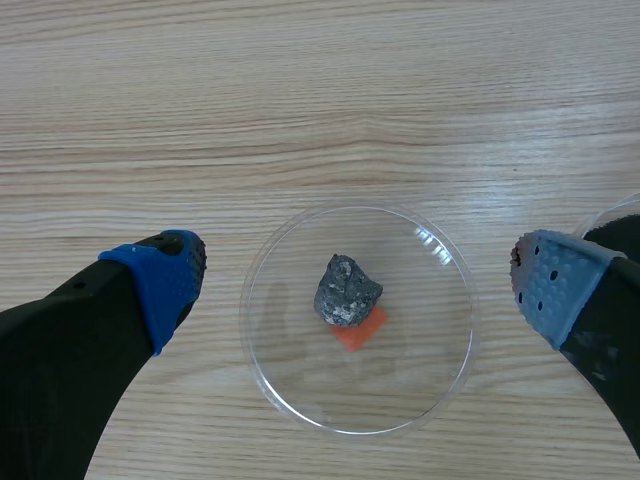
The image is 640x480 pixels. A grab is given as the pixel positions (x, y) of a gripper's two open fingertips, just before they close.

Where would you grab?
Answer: [[296, 328], [397, 264]]

